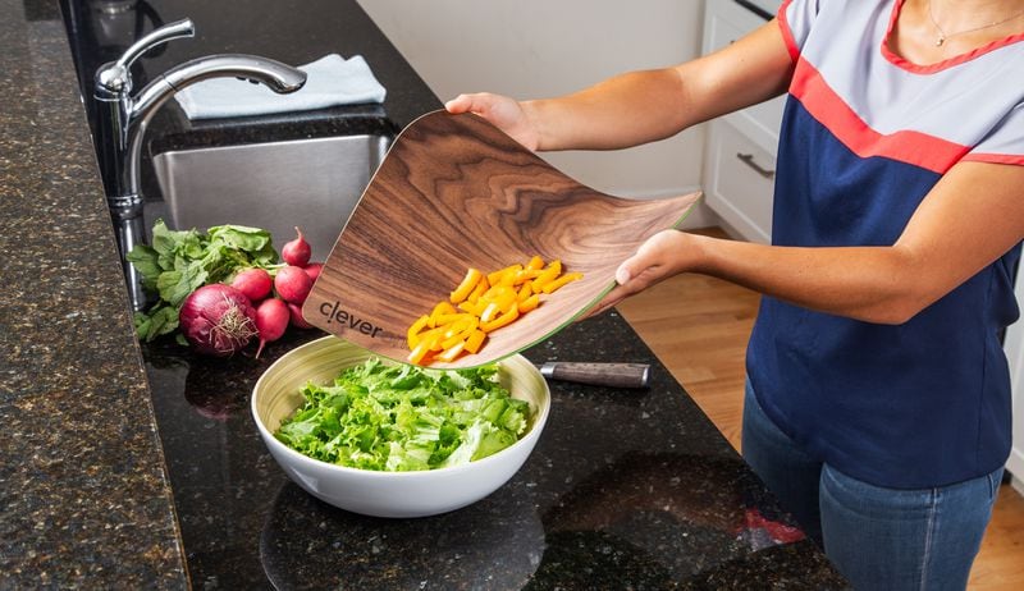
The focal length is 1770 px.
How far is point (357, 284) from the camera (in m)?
1.693
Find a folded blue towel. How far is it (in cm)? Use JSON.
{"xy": [263, 100], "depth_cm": 247.5}
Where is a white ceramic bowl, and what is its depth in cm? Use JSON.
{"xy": [376, 482], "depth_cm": 154.3}
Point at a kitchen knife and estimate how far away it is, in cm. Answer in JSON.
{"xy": [598, 374], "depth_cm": 181.2}
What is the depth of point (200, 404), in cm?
177.6
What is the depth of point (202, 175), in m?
2.388
